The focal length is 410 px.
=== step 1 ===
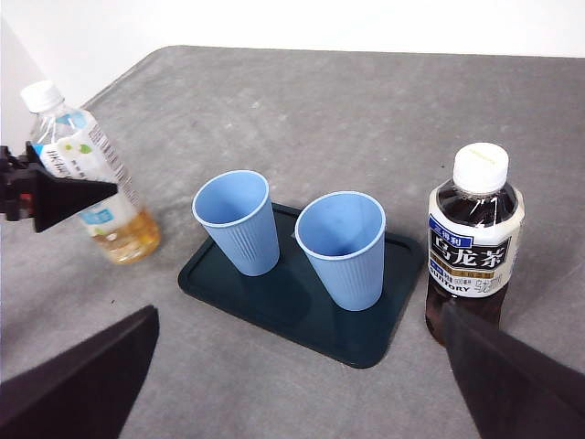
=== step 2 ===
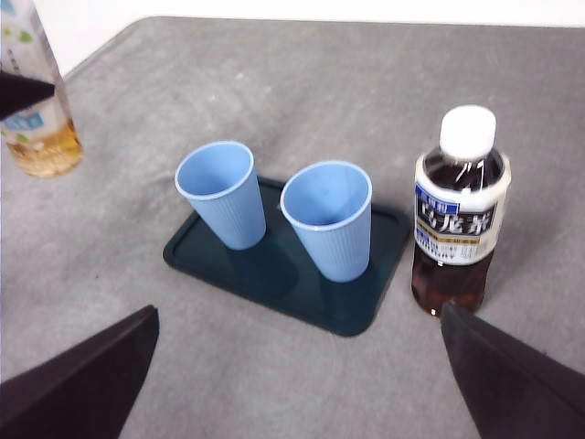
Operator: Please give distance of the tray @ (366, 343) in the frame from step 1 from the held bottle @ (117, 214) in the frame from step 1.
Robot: Around 306 millimetres.
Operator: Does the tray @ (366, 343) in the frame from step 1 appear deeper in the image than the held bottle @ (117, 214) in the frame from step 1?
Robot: no
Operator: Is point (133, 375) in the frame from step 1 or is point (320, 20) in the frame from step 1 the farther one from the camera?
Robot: It would be point (320, 20) in the frame from step 1.
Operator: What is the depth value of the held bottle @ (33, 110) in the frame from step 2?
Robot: The depth is 289 millimetres.
